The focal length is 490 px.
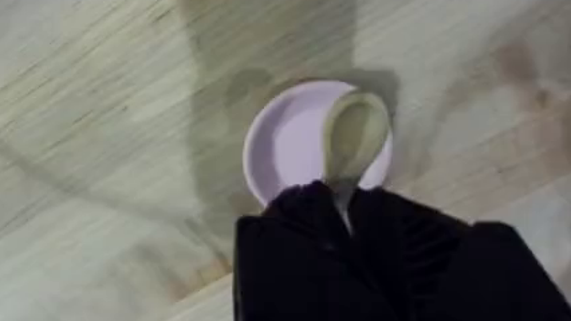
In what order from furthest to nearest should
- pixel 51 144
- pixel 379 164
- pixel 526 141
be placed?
pixel 526 141 → pixel 379 164 → pixel 51 144

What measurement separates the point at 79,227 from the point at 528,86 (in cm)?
25.4

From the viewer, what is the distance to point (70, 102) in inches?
9.16

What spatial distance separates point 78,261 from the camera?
26.8 cm

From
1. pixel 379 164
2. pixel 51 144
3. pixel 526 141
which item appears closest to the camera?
pixel 51 144

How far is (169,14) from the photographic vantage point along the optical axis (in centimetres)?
22.6

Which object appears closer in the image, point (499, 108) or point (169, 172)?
point (169, 172)

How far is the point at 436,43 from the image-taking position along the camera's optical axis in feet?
0.841

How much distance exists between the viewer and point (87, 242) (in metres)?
0.264

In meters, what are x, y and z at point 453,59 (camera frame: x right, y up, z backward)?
(0.085, 0.051, -0.261)

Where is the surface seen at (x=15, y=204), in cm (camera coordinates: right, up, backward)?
(-14.5, -2.4, -24.8)

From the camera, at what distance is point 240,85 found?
0.246 m

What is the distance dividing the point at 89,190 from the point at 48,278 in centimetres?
6.3

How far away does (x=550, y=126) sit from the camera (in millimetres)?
287

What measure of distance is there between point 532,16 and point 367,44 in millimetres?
84

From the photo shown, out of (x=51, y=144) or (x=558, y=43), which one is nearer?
(x=51, y=144)

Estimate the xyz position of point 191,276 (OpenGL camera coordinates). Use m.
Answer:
(-0.056, -0.068, -0.284)

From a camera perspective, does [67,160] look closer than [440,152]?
Yes

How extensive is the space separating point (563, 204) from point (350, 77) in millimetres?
157

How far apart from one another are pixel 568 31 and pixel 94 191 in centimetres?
25.9

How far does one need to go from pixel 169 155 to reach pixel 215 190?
0.032m

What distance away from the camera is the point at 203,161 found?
25.8cm

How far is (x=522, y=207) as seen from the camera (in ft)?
1.001
